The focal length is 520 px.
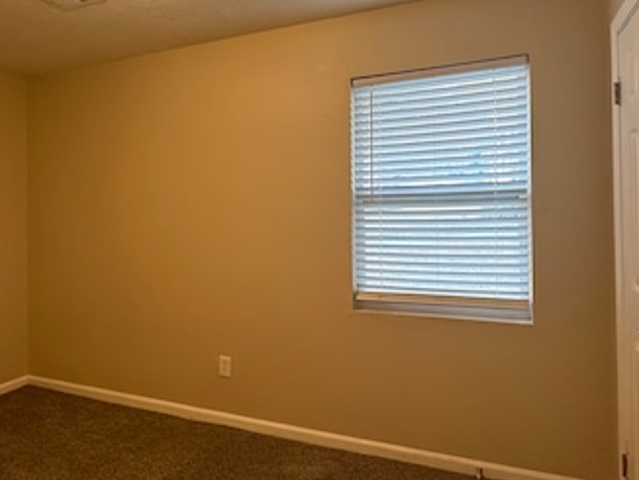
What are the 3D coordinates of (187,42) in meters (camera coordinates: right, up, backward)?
(-0.87, 1.27, -3.17)

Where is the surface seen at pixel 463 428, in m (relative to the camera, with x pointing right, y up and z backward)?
(0.68, -0.93, -2.84)

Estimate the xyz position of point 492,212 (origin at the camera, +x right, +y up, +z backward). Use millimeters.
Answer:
(826, 149, -2778)

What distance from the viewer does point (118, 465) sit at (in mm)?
2682

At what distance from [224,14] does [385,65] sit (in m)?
0.92

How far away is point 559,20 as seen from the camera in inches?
101

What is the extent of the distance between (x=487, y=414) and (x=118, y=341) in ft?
7.74

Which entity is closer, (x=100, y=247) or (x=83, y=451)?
(x=83, y=451)

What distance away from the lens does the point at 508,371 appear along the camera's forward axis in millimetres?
2750

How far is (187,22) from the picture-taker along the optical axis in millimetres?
2847

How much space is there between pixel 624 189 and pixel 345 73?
1423 millimetres

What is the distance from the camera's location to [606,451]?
2643 mm

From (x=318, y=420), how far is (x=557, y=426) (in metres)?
1.19

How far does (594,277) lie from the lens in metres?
2.60

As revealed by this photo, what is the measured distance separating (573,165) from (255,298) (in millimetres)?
1796

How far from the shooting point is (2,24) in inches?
104

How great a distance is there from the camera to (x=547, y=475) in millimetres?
2725

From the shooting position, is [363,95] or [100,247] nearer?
[363,95]

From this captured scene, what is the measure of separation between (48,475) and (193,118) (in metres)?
2.18

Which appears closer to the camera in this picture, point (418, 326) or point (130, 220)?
point (418, 326)

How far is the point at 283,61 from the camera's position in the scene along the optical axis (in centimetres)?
303
